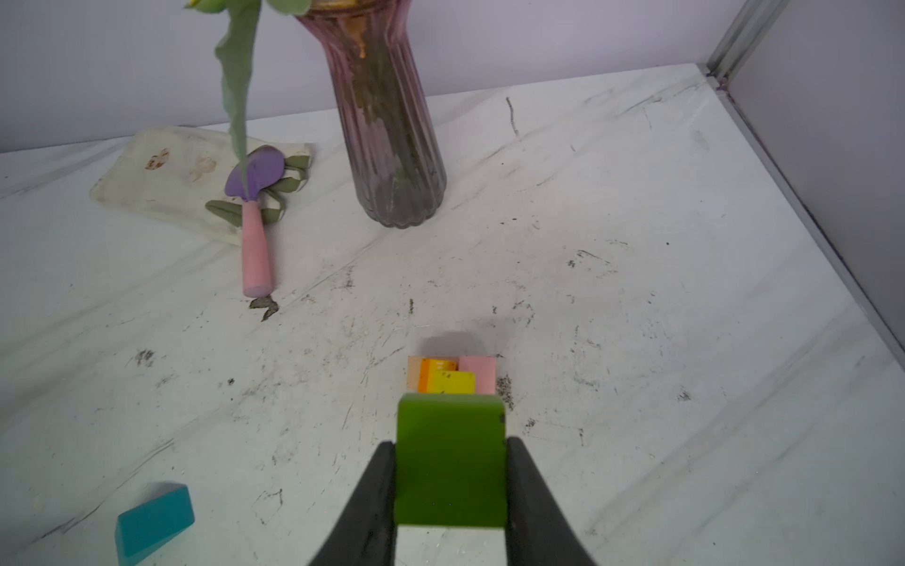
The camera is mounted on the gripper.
Which lies at a shorter distance from the camera: the green block located at x=450, y=433 or the yellow block located at x=444, y=378?
Answer:
Closer: the green block
